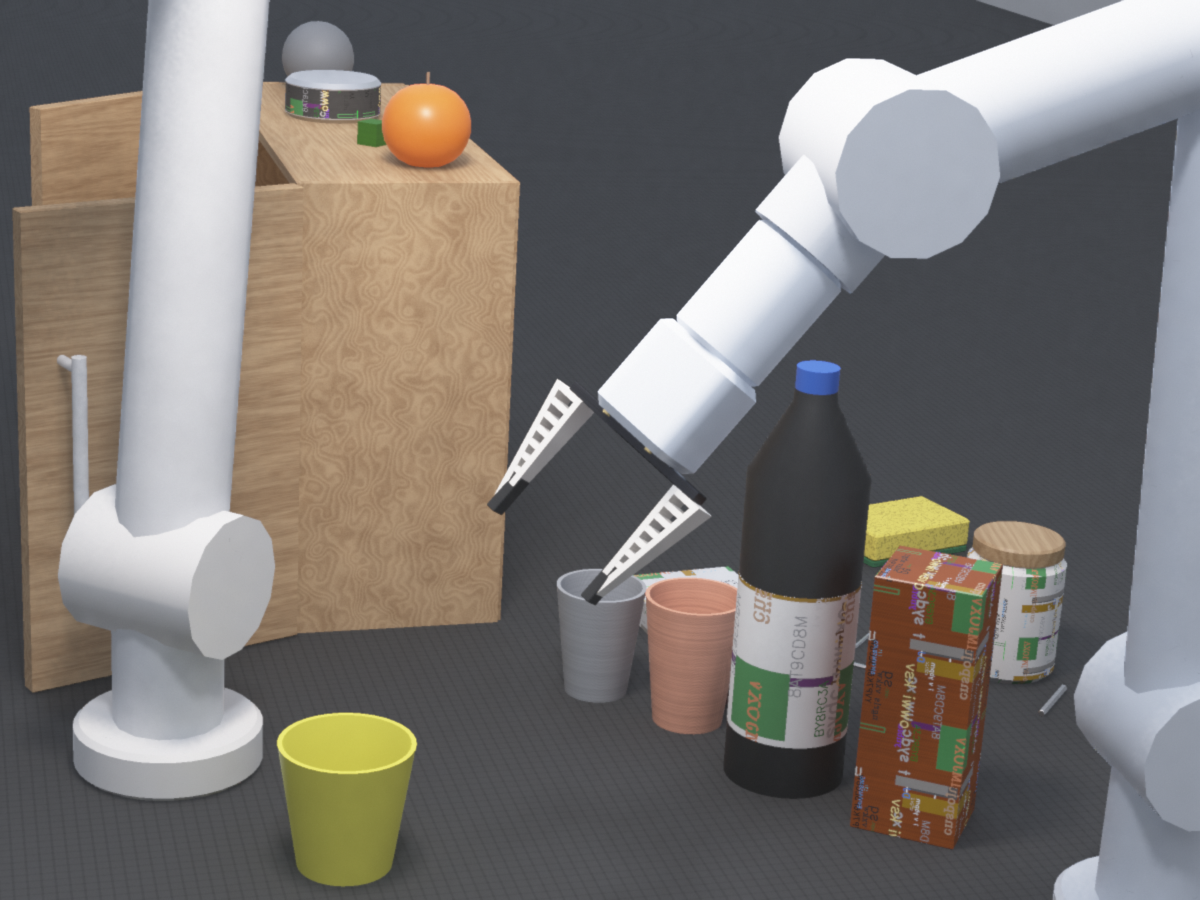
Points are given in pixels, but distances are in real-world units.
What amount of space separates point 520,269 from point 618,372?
6.103ft

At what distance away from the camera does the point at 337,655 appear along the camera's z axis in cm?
182.7

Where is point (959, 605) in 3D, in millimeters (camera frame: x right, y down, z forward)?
(241, 104, 1517)

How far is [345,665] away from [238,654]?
88 mm

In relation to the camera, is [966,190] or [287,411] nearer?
[966,190]

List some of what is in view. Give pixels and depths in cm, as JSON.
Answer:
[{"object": "can", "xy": [332, 96], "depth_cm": 198.7}, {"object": "cup", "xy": [598, 636], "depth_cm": 174.3}]

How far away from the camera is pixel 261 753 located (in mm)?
1631

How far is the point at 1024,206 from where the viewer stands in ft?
12.150

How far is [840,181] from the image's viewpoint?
3.948ft

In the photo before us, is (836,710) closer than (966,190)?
No

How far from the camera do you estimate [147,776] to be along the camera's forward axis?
1.563 metres

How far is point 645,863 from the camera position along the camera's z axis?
5.007 ft

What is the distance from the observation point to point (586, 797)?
5.294 ft

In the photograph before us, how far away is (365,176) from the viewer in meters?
1.789

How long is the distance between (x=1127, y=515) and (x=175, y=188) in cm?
114.0

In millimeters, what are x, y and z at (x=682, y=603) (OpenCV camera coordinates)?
(64, 119, 1753)

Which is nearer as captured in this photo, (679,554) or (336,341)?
(336,341)

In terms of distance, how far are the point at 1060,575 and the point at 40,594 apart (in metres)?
0.802
